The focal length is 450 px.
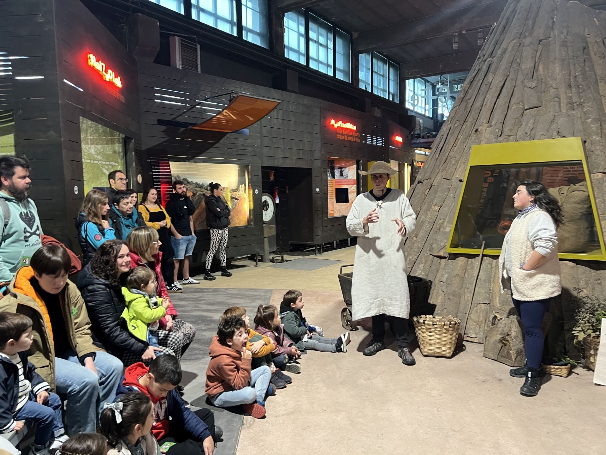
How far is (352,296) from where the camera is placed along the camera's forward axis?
187 inches

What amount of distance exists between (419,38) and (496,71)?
921cm

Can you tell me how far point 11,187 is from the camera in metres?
3.48

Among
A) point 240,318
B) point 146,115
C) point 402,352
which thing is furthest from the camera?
point 146,115

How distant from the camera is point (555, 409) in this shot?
340cm

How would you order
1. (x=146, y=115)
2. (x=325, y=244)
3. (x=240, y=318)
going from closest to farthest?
(x=240, y=318), (x=146, y=115), (x=325, y=244)

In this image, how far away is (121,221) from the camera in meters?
5.40

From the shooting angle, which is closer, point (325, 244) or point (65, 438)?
point (65, 438)

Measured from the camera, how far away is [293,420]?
332cm

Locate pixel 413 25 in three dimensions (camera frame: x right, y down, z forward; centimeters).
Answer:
(360, -657, 1484)

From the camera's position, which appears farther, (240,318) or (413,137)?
(413,137)

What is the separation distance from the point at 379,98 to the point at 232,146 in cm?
966

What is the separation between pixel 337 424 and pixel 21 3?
5.16 m

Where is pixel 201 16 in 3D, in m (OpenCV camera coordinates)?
(-2.31, -4.80, 10.35)

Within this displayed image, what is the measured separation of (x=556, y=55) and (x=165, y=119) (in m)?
6.54

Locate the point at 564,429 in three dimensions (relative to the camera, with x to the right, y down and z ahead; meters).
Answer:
(1.78, 1.38, 3.10)

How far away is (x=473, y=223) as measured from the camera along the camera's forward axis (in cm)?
530

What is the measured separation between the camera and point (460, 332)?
489 cm

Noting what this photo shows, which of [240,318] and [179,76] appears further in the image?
[179,76]

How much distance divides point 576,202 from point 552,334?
55.7 inches

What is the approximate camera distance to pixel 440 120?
24.8 meters

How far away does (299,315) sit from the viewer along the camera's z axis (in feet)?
15.9

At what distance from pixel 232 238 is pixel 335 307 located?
13.5 ft
